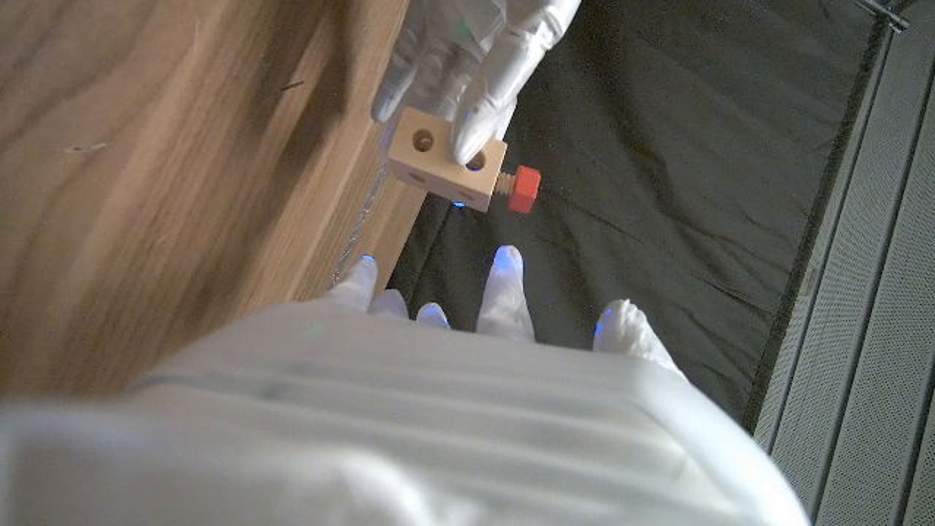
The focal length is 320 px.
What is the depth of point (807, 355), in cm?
117.5
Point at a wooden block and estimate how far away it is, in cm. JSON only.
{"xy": [424, 167], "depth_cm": 17.8}
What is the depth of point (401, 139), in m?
0.180
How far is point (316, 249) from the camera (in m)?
0.325
